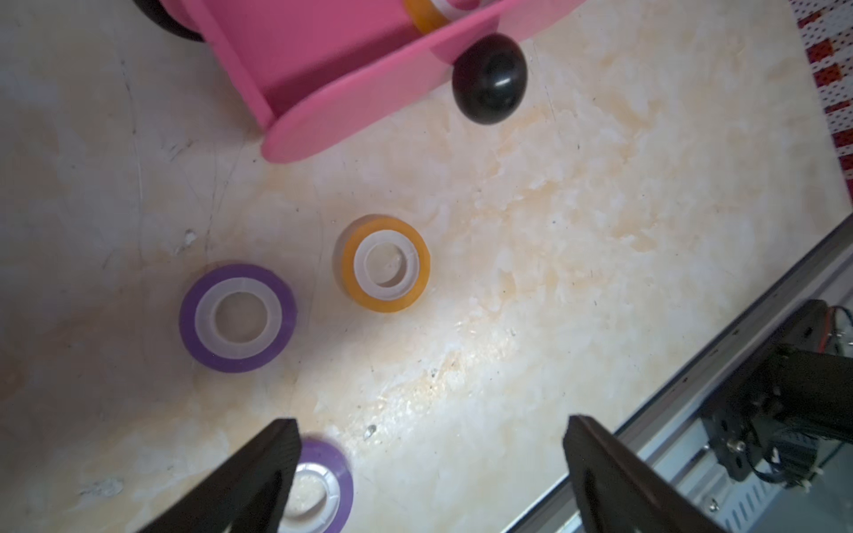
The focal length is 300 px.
Operator: In screen terms, is the purple tape roll at 226,272 up or down from the black knob at 490,71?
Robot: down
Operator: In comparison with the black knob at 490,71, is the purple tape roll at 226,272 positioned left or right in the photo?
Robot: left
